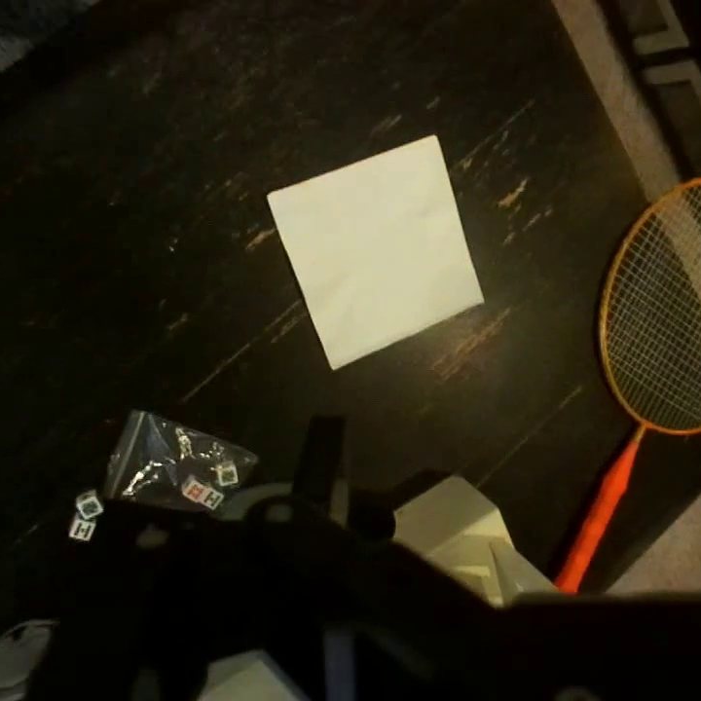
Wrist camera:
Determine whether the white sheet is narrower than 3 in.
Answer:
no
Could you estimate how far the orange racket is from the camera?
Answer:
31.5 in
